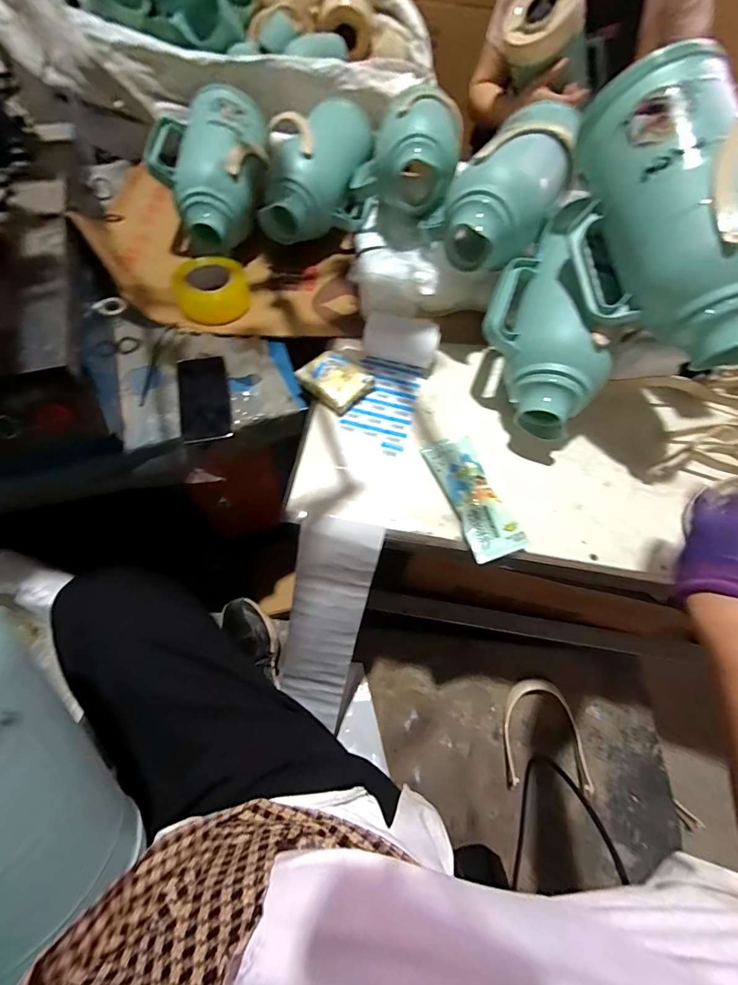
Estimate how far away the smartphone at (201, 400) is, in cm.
63.8
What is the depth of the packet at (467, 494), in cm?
56.2
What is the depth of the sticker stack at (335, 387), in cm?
64.7
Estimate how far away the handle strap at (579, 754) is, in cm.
85.2
